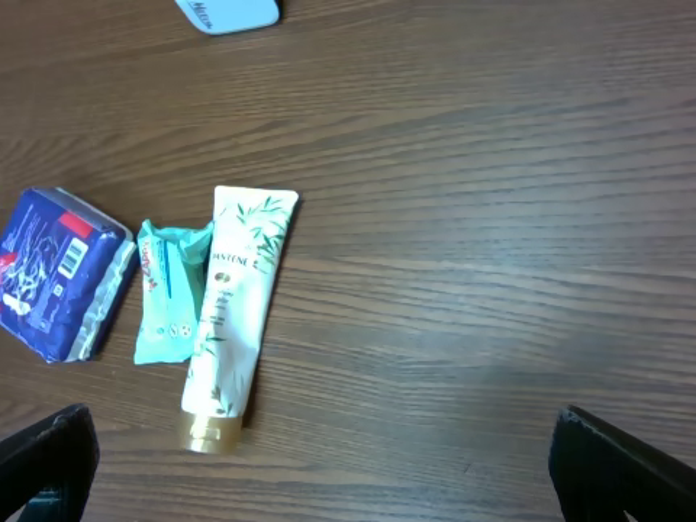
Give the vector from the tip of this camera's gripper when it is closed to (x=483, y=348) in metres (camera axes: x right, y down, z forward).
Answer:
(0.102, 0.028, 0.248)

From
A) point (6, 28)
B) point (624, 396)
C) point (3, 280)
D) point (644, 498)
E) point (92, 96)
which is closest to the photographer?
point (644, 498)

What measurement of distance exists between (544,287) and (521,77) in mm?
159

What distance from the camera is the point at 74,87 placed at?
0.498 meters

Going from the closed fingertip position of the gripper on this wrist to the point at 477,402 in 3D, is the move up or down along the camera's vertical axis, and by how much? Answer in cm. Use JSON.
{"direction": "down", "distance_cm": 6.6}

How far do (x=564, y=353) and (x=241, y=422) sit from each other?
0.240 meters

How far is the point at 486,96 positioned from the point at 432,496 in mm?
299

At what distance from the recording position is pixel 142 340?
1.340 feet

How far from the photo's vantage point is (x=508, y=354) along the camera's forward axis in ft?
1.108

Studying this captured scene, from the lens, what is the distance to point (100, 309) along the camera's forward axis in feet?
1.339

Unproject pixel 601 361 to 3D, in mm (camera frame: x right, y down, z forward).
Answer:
(167, 67, 321)

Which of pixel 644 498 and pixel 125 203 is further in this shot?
pixel 125 203

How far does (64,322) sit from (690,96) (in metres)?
0.503

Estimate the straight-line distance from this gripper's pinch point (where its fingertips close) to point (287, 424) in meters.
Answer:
0.303

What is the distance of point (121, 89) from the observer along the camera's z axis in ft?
1.567

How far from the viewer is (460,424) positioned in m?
0.341

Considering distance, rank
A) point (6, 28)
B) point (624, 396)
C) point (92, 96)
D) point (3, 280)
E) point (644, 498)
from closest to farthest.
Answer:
point (644, 498)
point (624, 396)
point (3, 280)
point (92, 96)
point (6, 28)

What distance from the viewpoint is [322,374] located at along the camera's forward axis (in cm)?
37.5

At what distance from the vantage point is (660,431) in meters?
0.307

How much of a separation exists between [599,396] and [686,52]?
0.787ft

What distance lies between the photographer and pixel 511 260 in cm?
34.5

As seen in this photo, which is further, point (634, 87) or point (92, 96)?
point (92, 96)

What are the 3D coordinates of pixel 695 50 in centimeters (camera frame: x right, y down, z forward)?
(23.4, -14.3, 32.8)

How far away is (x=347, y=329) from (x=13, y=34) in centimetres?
54.8

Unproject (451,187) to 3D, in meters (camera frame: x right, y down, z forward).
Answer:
(0.079, -0.056, 0.364)

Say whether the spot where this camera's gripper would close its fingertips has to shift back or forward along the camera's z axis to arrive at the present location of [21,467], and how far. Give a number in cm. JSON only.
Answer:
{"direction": "back", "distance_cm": 2.5}

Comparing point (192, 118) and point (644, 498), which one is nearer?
point (644, 498)
